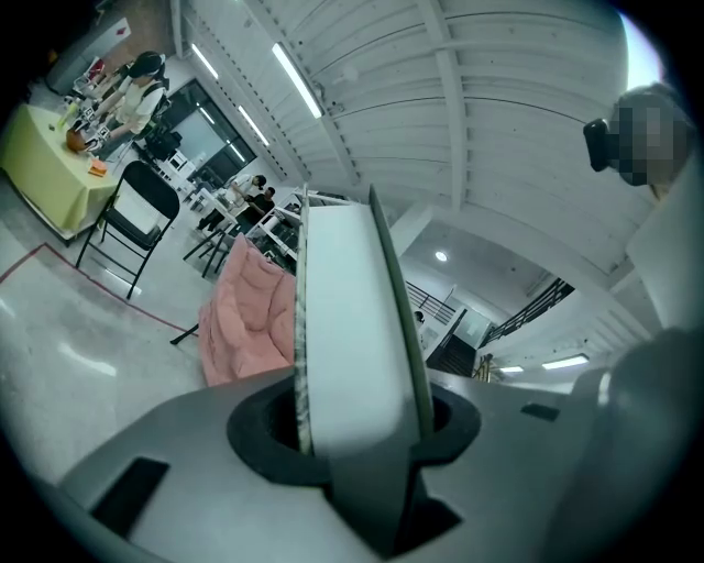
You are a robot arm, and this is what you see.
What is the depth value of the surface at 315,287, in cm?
Estimated at 9.0 cm.
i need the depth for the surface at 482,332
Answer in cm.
Estimated at 557.7 cm.
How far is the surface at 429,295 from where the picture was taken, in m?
Approximately 7.067 m.
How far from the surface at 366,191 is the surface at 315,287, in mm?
I get 3252 mm.
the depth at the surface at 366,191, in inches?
I'd say 112.8 in.
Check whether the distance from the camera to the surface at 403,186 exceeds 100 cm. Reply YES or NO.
YES
